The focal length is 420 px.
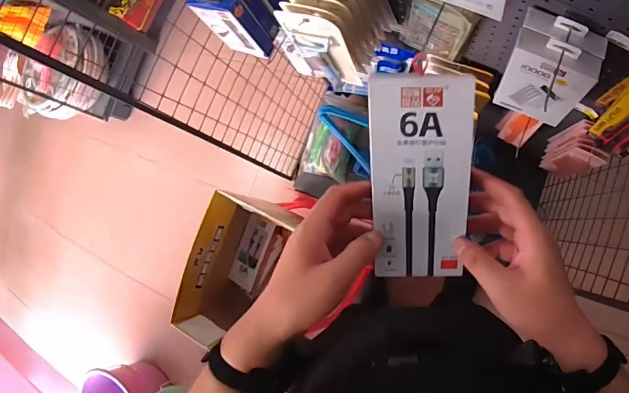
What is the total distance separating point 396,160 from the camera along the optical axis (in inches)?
12.98

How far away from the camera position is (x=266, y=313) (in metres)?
0.33

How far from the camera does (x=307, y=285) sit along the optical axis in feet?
1.07

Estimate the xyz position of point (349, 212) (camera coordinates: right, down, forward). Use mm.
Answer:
(33, 15, 391)

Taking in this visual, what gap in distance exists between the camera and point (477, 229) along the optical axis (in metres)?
0.36

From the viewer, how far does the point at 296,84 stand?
1138mm

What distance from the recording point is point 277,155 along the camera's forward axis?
1.22 metres

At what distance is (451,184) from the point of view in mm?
329

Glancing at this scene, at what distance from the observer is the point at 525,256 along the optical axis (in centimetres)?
29.9

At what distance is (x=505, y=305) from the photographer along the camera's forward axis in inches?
11.82
